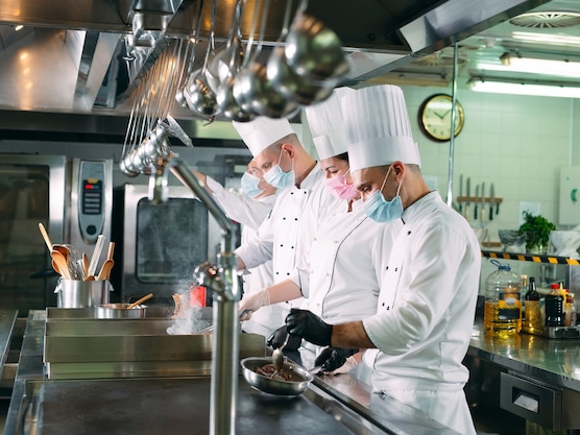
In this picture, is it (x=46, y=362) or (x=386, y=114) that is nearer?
(x=46, y=362)

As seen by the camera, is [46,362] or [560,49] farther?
[560,49]

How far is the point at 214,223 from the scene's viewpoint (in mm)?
5158

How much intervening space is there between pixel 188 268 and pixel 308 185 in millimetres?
1770

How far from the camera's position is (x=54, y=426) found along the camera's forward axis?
1.52 meters

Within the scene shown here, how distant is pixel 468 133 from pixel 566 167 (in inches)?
44.2

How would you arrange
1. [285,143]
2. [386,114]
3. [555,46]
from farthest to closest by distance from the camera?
[555,46] > [285,143] > [386,114]

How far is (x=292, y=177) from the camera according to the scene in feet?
11.9

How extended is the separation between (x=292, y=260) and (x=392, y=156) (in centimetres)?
119

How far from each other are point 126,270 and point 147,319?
258 cm

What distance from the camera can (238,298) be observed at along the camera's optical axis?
3.91ft

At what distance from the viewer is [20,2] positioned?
213cm

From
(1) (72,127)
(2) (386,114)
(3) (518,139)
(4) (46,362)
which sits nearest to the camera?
(4) (46,362)

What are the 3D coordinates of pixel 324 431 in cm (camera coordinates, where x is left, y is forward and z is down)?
(-7, 155, 45)

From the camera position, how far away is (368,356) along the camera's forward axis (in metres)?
2.47

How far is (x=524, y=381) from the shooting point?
10.2 feet

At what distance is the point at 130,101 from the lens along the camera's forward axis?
4.82m

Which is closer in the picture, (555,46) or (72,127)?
(72,127)

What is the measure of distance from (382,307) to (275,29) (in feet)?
3.22

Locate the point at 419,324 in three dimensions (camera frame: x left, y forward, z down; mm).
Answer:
(-373, 2119, 308)

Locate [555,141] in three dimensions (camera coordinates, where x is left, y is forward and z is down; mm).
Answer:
(-2977, 8286, -854)

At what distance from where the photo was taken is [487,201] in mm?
7978

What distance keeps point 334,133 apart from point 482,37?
3.69 m
